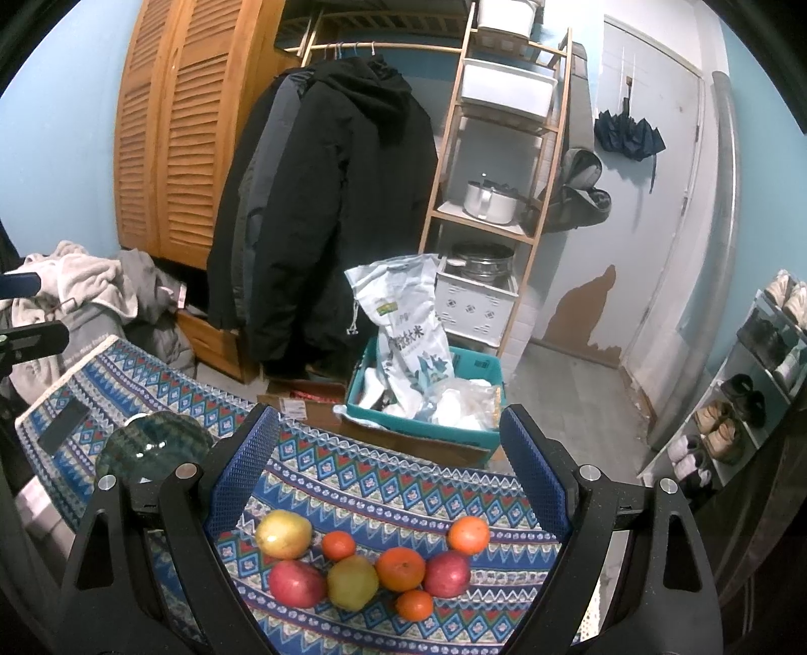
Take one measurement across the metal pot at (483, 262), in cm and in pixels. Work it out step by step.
True size: about 18.8 cm
Edges: (452, 252), (512, 269)
Size in the image = sqrt((512 - 452)^2 + (269 - 252)^2) = 62 px
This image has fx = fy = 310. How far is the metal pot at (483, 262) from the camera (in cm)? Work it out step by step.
Depth = focal length * true size / size in the image = 310 * 18.8 / 62 = 94.0 cm
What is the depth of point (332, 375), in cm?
101.6
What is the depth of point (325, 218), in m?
0.625
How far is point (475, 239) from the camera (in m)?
1.000
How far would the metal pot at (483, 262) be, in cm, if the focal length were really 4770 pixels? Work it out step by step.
Depth = focal length * true size / size in the image = 4770 * 18.8 / 62 = 1446.4 cm
